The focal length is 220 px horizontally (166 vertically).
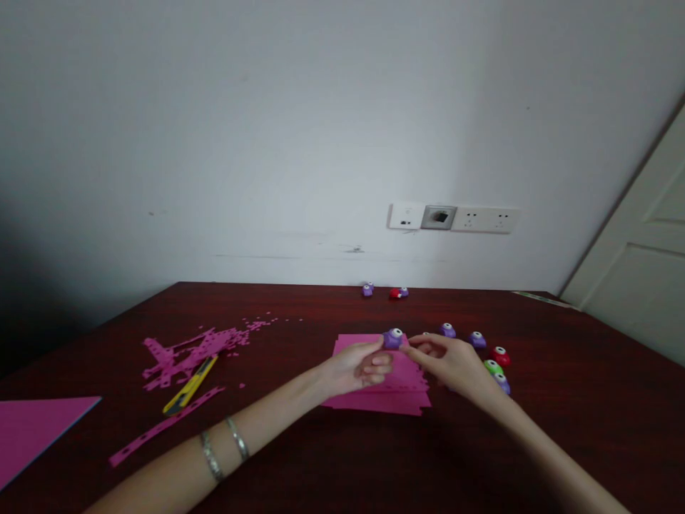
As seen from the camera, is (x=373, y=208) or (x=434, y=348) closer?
(x=434, y=348)

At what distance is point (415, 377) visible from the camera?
37.5 cm

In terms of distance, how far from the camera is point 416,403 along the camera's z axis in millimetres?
339

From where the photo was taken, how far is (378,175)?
561 millimetres

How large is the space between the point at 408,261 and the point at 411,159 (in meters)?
0.357

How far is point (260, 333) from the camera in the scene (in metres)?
0.507

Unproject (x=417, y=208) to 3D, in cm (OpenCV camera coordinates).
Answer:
(20.3, -17.0, 57.6)

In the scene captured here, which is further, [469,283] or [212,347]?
[469,283]

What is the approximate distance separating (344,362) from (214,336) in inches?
12.83

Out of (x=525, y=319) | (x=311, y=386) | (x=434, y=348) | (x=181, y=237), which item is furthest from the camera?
(x=181, y=237)

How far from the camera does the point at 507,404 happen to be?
0.785 feet

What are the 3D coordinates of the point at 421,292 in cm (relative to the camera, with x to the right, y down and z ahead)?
(24.8, 14.3, 68.1)

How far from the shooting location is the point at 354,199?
1.934 ft

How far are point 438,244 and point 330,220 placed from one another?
0.318 meters

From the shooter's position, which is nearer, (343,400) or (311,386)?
(311,386)

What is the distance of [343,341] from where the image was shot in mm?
469

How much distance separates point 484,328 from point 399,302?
8.34 inches

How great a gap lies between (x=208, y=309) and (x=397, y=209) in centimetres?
60.8

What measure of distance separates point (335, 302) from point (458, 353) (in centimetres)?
39.9

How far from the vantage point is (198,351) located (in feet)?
1.477

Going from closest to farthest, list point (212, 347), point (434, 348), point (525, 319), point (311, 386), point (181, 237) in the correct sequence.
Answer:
point (311, 386) < point (434, 348) < point (212, 347) < point (525, 319) < point (181, 237)

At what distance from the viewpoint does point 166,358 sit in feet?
1.420

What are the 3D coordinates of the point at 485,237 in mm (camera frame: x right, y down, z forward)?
(407, -73, 605)
